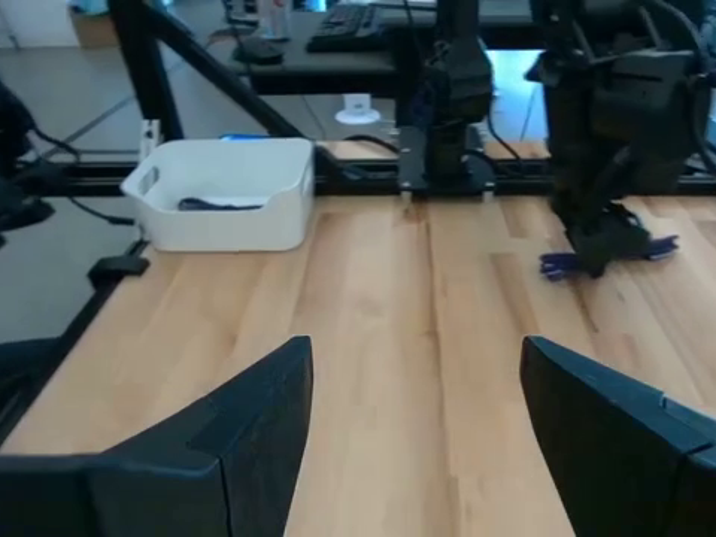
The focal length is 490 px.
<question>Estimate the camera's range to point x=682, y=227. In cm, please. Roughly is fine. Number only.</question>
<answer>55</answer>
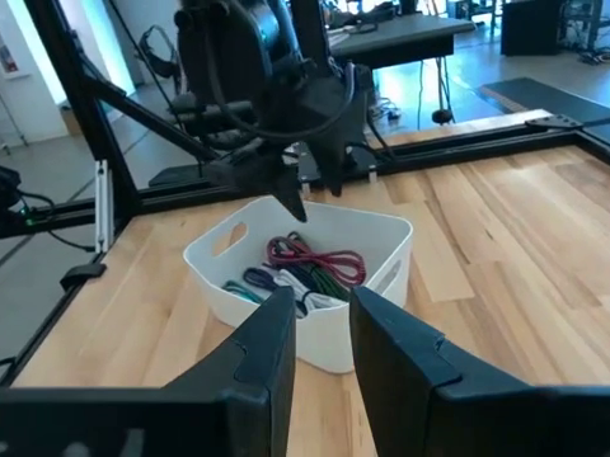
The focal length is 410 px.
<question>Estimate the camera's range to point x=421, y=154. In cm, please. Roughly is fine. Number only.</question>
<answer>66</answer>
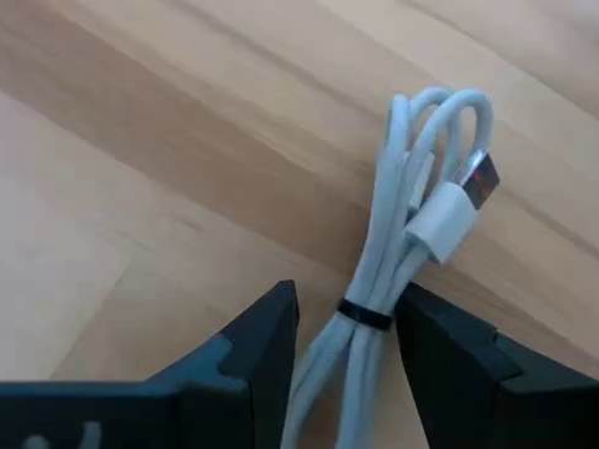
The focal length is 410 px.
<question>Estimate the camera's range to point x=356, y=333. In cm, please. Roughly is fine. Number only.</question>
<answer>9</answer>
